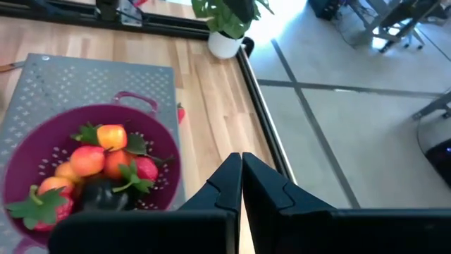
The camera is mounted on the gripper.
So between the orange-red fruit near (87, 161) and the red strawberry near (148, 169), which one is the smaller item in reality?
the red strawberry
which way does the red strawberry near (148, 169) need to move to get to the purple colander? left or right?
left
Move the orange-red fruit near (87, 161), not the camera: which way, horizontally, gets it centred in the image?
right
